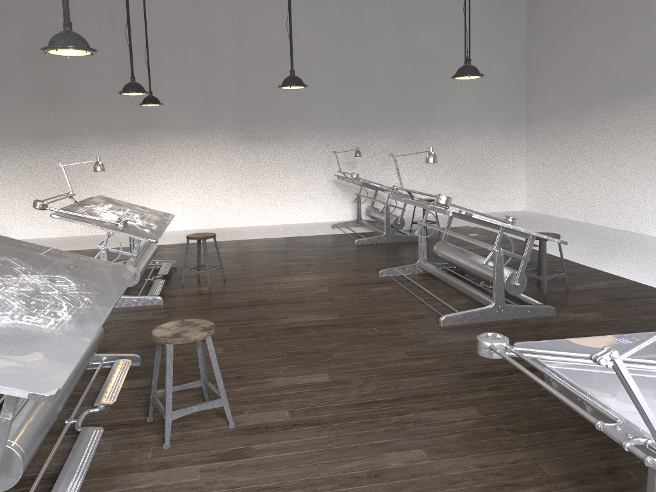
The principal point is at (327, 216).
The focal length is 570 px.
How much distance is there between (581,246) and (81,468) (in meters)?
6.65

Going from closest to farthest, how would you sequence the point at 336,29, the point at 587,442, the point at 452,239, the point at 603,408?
the point at 603,408 < the point at 587,442 < the point at 452,239 < the point at 336,29

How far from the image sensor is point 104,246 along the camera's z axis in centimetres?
513

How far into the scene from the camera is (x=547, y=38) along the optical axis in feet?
33.8

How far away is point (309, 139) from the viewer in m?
10.4

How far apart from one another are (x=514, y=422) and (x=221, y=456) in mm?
1459

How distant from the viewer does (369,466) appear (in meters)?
2.52

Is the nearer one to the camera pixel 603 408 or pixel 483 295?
pixel 603 408

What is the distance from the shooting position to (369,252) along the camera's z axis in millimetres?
7524

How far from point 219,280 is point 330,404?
3267mm

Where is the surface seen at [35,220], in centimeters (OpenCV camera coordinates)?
(-500, 6, 970)

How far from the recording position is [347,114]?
413 inches

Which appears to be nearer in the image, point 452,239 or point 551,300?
point 551,300

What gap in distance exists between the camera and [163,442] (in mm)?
2784

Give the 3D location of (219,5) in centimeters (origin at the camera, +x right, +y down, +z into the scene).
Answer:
(-189, -366, 985)

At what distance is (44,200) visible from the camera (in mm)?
5122

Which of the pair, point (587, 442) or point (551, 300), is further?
point (551, 300)

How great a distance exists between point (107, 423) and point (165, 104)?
25.3ft

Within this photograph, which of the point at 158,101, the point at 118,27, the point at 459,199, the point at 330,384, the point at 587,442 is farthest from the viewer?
the point at 459,199

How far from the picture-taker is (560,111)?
395 inches

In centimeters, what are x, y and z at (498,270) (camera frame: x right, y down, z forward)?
(133, 42, 444)

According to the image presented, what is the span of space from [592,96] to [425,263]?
16.8 feet

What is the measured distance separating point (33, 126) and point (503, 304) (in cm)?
839
